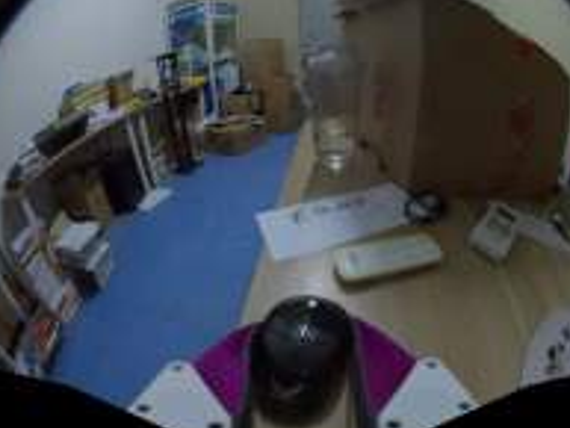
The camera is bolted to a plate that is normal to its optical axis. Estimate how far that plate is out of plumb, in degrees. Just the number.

35

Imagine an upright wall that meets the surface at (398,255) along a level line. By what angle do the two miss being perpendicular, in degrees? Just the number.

3

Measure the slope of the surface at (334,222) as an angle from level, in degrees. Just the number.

1

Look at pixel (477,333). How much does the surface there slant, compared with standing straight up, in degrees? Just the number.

90

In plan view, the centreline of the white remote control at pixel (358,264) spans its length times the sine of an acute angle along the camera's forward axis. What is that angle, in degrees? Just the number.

7

